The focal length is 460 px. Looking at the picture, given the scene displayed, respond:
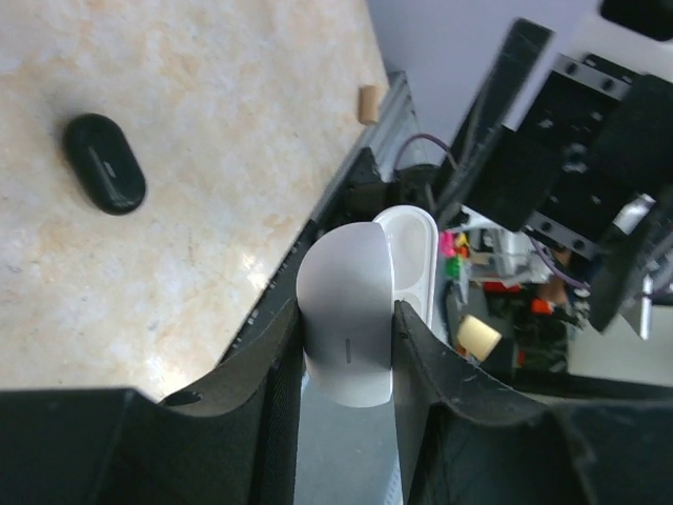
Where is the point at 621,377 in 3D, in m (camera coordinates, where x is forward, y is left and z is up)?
(3.892, -2.517, -1.097)

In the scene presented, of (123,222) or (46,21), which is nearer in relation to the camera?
(46,21)

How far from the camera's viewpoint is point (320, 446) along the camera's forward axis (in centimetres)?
55.1

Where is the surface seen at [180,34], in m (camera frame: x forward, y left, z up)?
(0.365, 0.125, 0.175)

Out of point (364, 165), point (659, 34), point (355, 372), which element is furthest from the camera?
point (364, 165)

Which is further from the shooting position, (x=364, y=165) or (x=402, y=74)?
(x=402, y=74)

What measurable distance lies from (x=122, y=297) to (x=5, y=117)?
5.15 inches

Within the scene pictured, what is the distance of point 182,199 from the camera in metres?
0.371

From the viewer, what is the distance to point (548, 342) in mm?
5252

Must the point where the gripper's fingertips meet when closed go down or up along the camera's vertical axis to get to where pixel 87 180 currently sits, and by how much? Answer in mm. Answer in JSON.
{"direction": "up", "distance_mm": 64}

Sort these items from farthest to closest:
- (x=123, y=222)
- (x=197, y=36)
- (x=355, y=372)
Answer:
(x=197, y=36) → (x=123, y=222) → (x=355, y=372)

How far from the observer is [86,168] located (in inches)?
11.13

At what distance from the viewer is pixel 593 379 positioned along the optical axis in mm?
3900

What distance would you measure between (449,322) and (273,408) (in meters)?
0.983

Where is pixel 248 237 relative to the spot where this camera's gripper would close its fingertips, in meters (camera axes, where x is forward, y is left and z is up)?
(0.292, 0.089, 0.034)

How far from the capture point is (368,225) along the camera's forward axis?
0.432 ft

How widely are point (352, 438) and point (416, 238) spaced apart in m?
0.544

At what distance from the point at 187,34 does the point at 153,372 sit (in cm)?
27.0

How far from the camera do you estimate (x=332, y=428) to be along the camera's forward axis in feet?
1.899

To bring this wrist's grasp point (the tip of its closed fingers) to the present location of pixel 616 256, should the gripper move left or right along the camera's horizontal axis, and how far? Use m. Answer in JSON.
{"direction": "right", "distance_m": 0.122}

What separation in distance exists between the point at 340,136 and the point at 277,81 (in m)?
0.138

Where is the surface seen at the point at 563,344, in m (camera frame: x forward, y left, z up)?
(5.141, -2.619, -1.062)

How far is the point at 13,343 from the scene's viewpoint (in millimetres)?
264

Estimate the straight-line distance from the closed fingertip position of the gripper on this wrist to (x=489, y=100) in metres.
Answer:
0.143

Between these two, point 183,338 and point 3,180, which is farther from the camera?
point 183,338

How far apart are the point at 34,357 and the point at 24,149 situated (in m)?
0.122

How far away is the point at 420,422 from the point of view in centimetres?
7.9
